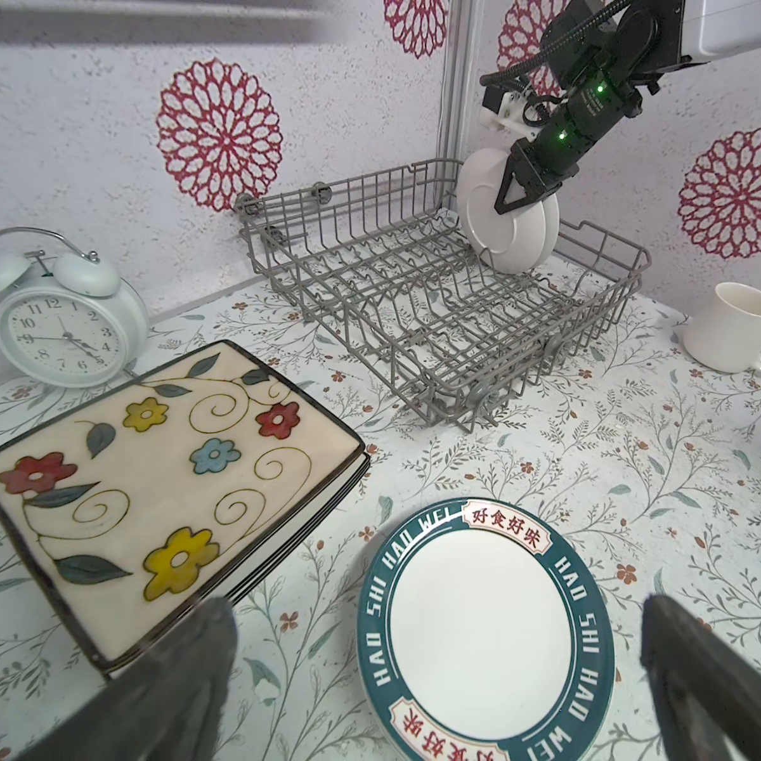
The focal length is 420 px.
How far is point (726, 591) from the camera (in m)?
0.366
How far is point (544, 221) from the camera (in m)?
0.615
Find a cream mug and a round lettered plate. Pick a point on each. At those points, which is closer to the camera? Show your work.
Cream mug: pixel (727, 331), depth ≈ 56.7 cm
Round lettered plate: pixel (486, 654), depth ≈ 30.4 cm
Compare the depths: 30.4 < 56.7
Answer: round lettered plate
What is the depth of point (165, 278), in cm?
58.1
